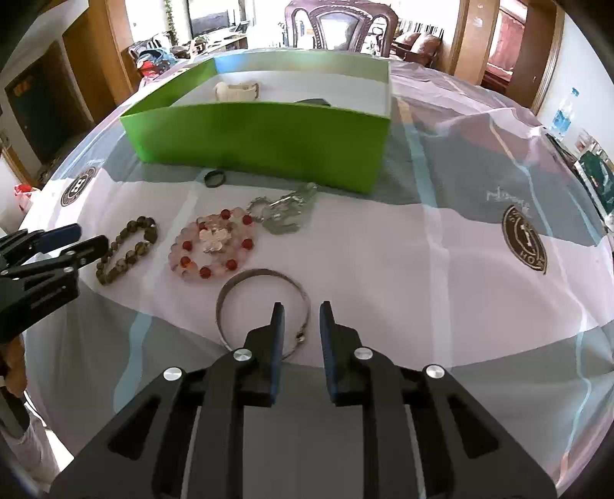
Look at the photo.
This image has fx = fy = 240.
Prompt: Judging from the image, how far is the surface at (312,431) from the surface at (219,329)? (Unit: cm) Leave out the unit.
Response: 8.3

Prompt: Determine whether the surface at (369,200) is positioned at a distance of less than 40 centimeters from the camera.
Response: yep

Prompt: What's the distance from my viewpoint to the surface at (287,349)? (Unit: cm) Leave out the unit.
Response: 12.9

